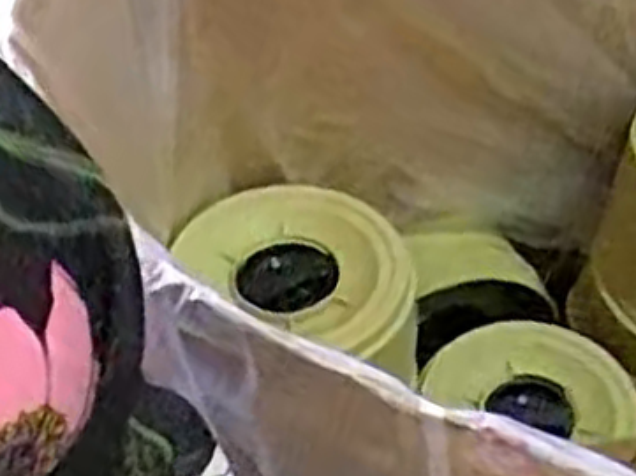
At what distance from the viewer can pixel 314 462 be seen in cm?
33.5

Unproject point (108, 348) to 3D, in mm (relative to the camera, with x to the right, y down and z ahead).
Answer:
(-51, 27, 302)

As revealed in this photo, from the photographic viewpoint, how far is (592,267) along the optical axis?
923 mm

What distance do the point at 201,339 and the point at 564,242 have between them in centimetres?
64.8

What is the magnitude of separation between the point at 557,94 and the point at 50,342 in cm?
60.8

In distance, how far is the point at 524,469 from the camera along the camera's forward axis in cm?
29.6

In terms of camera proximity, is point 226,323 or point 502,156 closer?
point 226,323

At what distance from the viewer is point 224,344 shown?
1.089 ft

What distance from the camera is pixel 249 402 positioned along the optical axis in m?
0.34

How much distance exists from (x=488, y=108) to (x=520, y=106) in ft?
0.09

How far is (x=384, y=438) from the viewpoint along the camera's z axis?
31.7 cm

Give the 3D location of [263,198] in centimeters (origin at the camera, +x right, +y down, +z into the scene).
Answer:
(-3.6, -2.6, 81.2)

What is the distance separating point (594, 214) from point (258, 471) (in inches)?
23.98

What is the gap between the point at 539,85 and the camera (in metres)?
0.83

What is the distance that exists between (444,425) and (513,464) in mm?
19

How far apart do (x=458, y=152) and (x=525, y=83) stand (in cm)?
9.1

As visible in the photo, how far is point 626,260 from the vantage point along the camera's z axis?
901 millimetres

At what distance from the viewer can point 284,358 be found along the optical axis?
0.32m

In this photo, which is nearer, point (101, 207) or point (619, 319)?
point (101, 207)

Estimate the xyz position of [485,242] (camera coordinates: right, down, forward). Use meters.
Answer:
(0.126, 0.003, 0.924)

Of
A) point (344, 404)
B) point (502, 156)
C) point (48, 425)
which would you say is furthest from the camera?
point (502, 156)

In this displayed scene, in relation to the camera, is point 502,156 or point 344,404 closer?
point 344,404

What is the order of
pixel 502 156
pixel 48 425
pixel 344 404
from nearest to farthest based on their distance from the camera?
pixel 48 425
pixel 344 404
pixel 502 156
